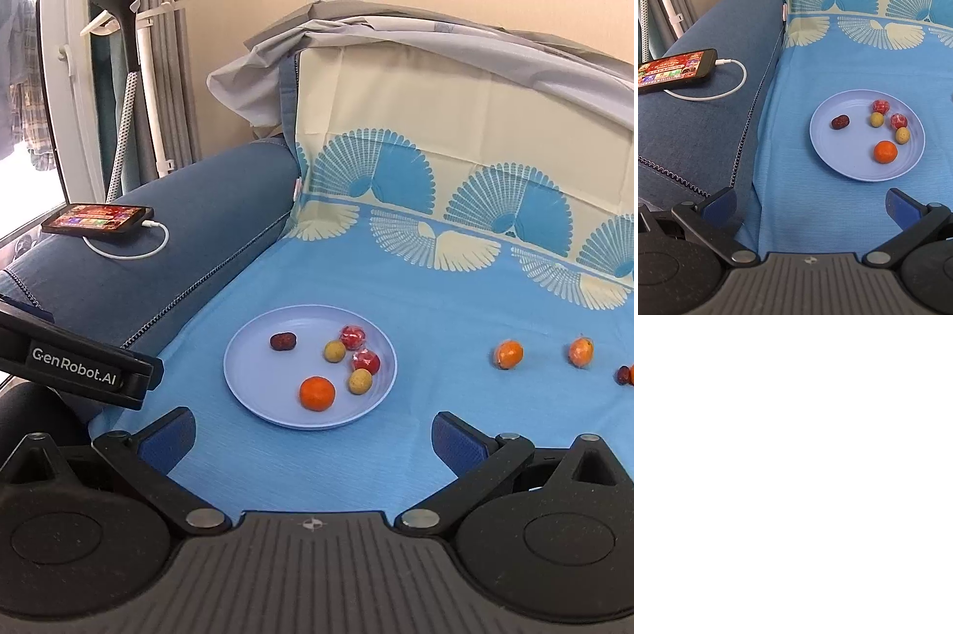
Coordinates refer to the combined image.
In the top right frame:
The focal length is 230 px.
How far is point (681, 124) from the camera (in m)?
0.25
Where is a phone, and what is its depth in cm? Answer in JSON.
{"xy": [668, 72], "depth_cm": 27.4}
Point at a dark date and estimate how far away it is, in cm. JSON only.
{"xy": [840, 121], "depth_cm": 39.8}
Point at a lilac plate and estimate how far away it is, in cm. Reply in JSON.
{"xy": [828, 145], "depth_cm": 38.3}
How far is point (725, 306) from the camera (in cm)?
3.9
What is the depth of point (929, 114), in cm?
42.3
